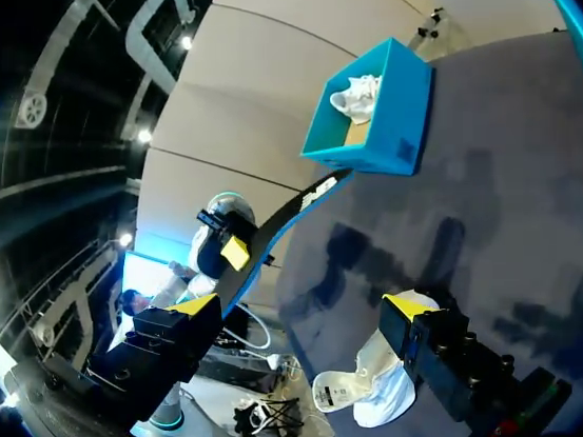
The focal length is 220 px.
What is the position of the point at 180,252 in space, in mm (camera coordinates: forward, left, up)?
(1974, 1091, -330)

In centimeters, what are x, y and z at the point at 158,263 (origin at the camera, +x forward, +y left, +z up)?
(160.8, 112.6, -38.1)

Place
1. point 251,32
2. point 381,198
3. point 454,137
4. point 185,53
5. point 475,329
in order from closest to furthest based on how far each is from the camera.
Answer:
point 475,329
point 454,137
point 381,198
point 251,32
point 185,53

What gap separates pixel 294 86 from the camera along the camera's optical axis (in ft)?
5.615

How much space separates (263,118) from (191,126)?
634 millimetres

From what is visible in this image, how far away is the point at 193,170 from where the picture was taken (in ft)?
5.734

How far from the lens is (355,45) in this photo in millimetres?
1488

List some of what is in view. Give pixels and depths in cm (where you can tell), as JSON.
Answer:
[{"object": "white shoe", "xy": [369, 389]}, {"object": "insole", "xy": [289, 215], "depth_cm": 23.7}]

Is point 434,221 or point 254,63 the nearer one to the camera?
point 434,221

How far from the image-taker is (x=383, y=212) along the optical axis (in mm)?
484

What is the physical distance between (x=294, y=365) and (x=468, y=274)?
7.446 ft

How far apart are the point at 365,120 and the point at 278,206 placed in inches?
57.54

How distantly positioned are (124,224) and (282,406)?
5.560m

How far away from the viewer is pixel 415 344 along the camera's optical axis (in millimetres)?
66

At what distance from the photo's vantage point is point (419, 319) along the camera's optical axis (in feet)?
0.227

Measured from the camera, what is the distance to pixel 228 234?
28.8 cm

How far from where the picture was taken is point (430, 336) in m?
0.058

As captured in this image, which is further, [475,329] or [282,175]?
[282,175]
